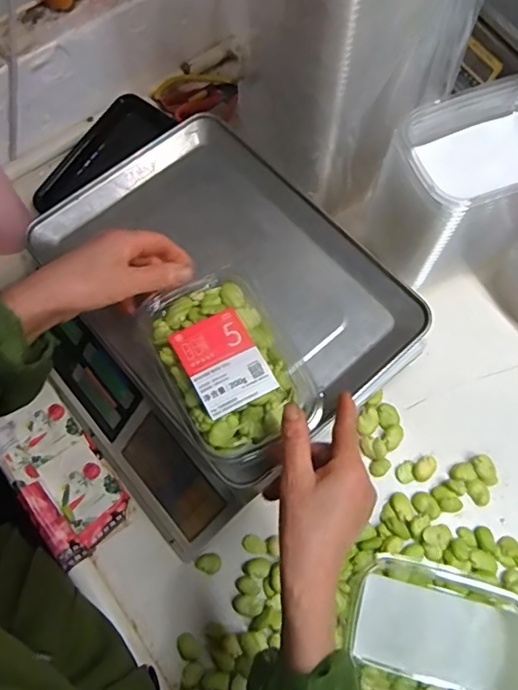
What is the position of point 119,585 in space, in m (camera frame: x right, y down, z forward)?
(-0.135, 0.233, 0.517)

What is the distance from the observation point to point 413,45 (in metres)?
0.416

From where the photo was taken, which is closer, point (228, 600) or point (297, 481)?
point (297, 481)

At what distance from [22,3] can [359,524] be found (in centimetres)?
64.1

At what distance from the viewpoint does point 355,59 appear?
0.438 m

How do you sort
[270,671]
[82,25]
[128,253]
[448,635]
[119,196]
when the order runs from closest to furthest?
[270,671] → [128,253] → [448,635] → [119,196] → [82,25]

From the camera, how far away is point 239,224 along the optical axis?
21.02 inches

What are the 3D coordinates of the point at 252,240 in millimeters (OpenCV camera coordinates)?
(-6, -104, 527)

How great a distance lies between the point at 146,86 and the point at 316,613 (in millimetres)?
661

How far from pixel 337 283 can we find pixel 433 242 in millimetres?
102

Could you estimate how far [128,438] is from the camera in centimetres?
52.2

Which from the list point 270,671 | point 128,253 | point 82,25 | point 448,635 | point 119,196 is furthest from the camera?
point 82,25

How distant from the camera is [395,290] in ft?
1.599

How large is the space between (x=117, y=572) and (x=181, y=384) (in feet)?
0.717

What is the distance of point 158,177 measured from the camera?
54.9 cm

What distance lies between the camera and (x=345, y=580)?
505mm

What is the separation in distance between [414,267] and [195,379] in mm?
265

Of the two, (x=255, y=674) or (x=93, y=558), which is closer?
(x=255, y=674)

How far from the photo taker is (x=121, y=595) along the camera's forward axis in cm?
51.4

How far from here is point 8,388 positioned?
15.70 inches

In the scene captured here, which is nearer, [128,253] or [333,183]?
[128,253]

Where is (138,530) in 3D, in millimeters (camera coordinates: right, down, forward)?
(-120, 185, 533)

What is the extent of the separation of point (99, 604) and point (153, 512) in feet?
0.304
